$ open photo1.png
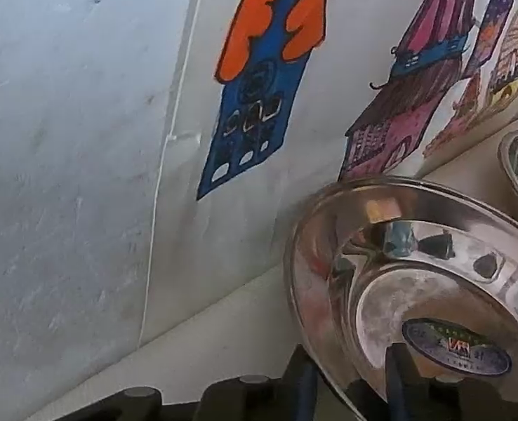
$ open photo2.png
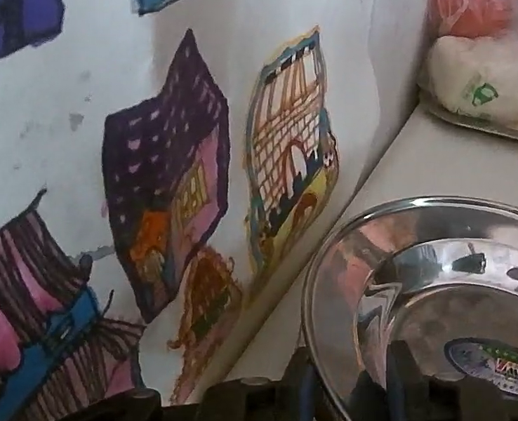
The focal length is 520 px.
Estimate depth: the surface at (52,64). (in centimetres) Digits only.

8.9

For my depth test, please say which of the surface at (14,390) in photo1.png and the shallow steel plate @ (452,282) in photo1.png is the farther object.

shallow steel plate @ (452,282) in photo1.png

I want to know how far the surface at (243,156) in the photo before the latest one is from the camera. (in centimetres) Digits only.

15.9

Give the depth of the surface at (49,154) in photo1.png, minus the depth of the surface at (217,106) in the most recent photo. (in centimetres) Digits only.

-4.9

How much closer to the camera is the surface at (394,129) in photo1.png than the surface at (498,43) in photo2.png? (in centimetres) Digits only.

13.6

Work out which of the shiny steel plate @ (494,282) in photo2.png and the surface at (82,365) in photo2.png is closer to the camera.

surface at (82,365) in photo2.png

